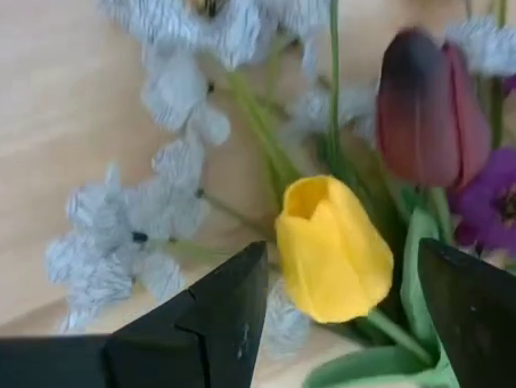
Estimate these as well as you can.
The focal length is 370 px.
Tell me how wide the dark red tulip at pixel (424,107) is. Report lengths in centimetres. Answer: 3.1 centimetres
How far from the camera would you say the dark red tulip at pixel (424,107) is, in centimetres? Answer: 10.1 centimetres
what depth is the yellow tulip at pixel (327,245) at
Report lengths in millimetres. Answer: 99 millimetres
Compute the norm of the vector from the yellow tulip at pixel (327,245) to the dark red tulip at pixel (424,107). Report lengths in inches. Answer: 1.8 inches
